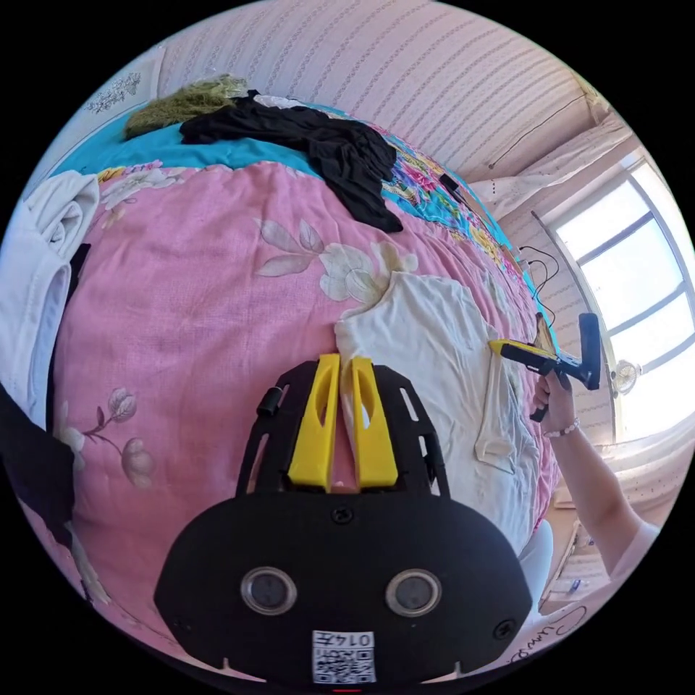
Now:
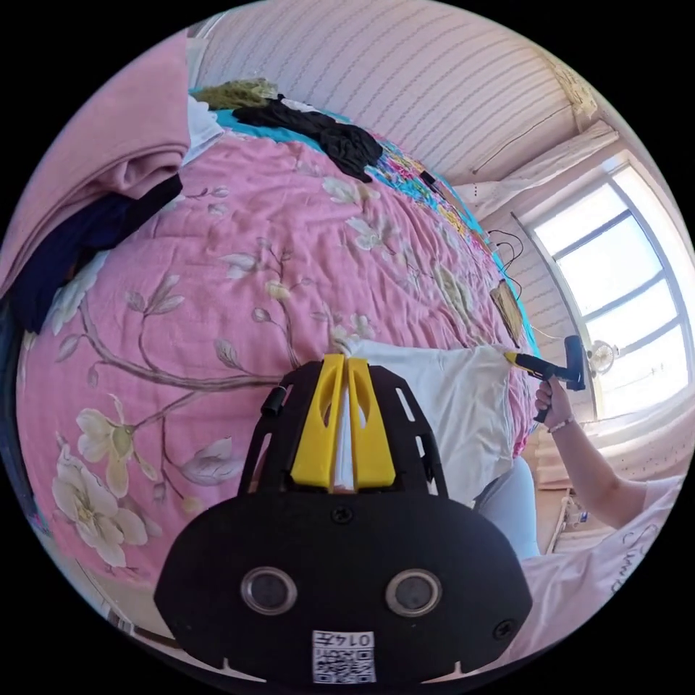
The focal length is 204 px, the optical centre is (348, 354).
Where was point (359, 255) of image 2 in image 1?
hidden
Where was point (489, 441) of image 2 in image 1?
hidden
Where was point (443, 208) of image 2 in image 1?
[474, 226]
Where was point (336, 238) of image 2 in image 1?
hidden
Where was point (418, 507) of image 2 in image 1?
on the gripper
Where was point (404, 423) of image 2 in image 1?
on the gripper
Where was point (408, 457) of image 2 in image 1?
on the gripper
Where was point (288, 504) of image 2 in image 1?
on the gripper
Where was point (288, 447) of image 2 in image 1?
on the gripper
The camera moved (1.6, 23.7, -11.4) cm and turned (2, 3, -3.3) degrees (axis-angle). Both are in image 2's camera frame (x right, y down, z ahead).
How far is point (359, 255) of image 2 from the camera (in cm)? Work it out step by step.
In image 1: hidden, so can't triangulate
Depth ≈ 27.1 cm
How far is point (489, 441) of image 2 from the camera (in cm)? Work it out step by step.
In image 1: hidden, so can't triangulate
Depth ≈ 29.4 cm
